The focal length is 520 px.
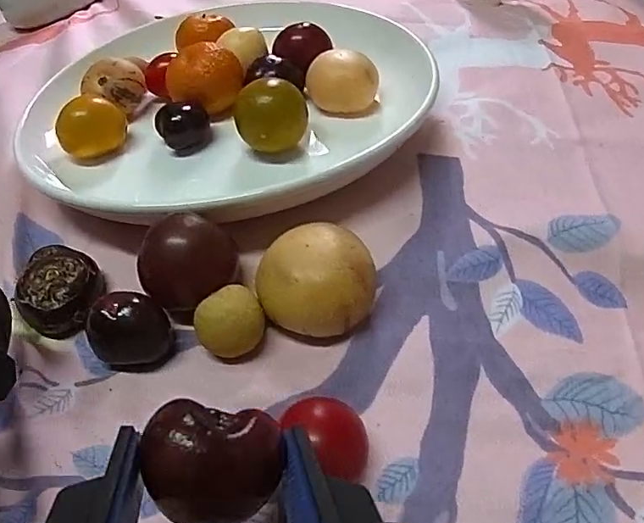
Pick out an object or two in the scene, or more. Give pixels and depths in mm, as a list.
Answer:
- red tomato [329,435]: 143 mm

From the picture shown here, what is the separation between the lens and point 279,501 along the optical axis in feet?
0.500

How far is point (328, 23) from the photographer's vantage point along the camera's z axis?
0.359m

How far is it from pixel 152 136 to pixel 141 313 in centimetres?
15.3

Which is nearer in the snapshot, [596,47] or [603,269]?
[603,269]

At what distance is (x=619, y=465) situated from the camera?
149mm

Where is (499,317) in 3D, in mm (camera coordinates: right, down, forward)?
(72, 21, 200)

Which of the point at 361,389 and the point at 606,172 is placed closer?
the point at 361,389

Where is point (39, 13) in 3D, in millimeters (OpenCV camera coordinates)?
(-324, -316, 517)

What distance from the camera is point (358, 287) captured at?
188 millimetres

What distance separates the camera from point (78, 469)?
0.519 ft

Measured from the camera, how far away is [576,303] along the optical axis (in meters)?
0.200

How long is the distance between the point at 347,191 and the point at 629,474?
0.178 m

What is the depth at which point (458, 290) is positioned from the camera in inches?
8.29

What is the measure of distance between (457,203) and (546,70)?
16.9 centimetres

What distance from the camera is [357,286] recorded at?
0.187m

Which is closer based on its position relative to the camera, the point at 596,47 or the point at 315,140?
the point at 315,140

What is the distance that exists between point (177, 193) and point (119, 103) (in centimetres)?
8.9
